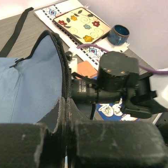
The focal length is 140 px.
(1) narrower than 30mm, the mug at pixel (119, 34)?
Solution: No
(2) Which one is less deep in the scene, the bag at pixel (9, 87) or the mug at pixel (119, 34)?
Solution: The bag is the nearer one.
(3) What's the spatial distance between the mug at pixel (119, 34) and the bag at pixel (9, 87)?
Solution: Estimated: 487mm.
